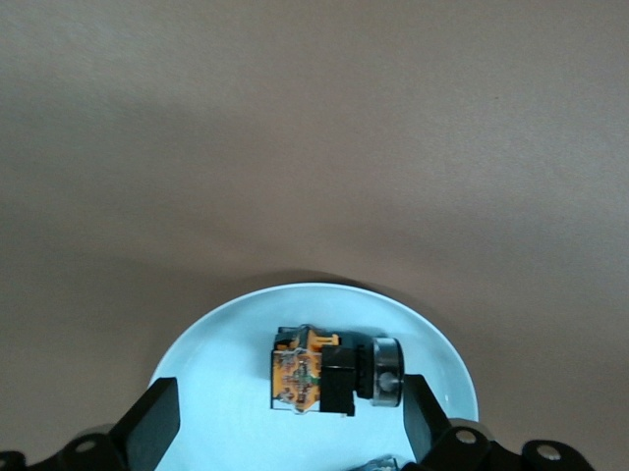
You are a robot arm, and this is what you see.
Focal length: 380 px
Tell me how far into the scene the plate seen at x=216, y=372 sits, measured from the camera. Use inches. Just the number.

9

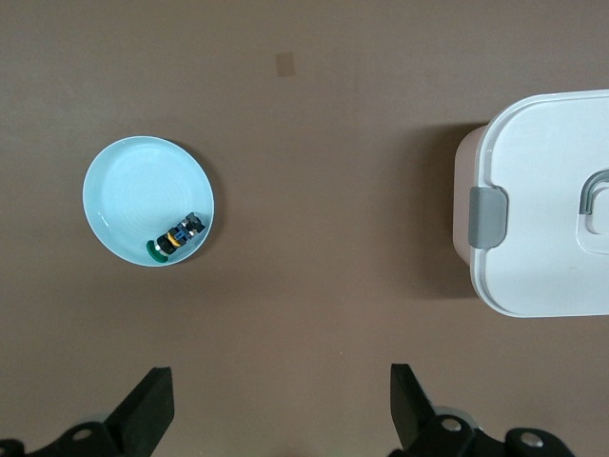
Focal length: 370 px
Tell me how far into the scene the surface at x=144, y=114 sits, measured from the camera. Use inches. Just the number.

20

